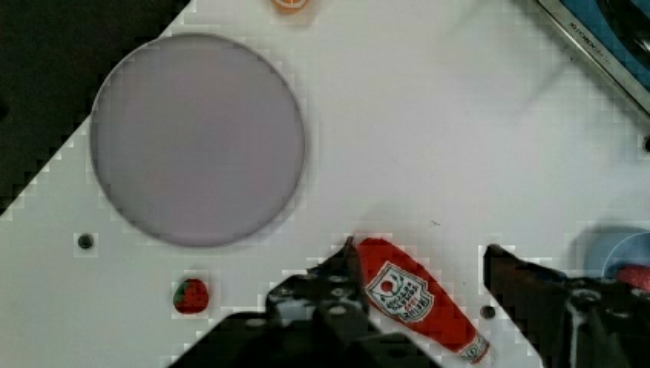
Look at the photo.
(1) Estimate depth: the red ketchup bottle. I need it in mm. Tell me briefly.
Solution: That's 520mm.
(2) the depth at the surface at 249,236? I need it in mm. Tell me briefly.
Solution: The depth is 534mm.
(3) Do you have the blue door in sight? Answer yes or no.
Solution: No.
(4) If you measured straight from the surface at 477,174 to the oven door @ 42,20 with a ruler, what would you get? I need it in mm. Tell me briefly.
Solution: The camera can't see the oven door from here.
